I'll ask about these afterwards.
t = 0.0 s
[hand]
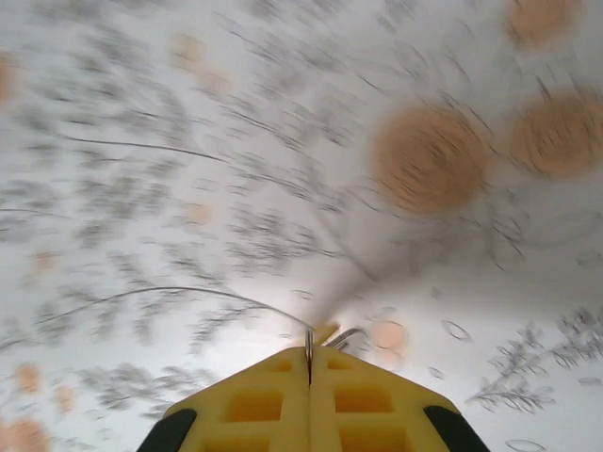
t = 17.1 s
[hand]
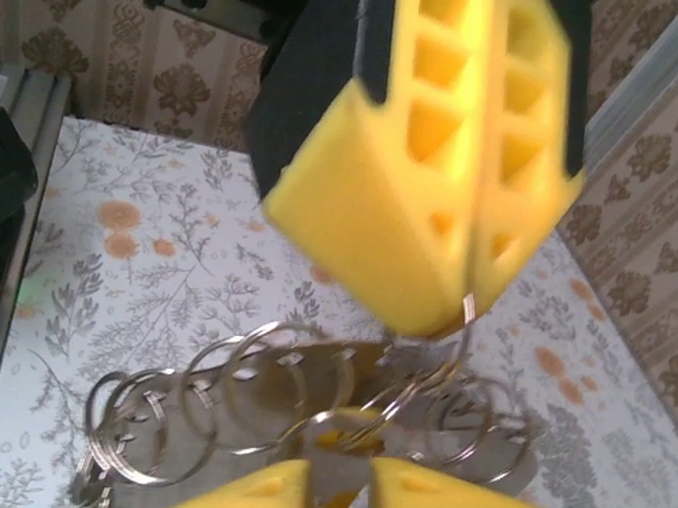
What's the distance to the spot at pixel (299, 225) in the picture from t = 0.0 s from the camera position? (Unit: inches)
5.7 inches
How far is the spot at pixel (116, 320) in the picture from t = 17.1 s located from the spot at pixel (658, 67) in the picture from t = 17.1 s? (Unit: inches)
30.1 inches
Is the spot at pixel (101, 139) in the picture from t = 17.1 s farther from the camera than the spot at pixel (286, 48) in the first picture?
yes
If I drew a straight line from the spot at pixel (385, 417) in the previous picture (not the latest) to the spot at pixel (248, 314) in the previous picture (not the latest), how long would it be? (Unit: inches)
4.0 inches
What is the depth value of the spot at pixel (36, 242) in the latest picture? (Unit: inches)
18.1 inches
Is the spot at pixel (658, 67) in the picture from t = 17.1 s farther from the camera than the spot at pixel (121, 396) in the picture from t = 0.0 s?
yes
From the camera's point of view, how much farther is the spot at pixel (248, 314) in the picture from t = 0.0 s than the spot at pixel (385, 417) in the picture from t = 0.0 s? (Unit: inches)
3.7 inches
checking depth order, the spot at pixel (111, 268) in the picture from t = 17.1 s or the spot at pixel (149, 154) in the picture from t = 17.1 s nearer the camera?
the spot at pixel (111, 268) in the picture from t = 17.1 s
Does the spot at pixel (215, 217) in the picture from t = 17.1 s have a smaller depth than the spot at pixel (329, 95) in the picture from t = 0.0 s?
no
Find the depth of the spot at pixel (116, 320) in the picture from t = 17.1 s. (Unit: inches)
17.2 inches
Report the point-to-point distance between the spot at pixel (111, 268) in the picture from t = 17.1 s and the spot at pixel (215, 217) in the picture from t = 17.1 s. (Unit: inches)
5.1 inches
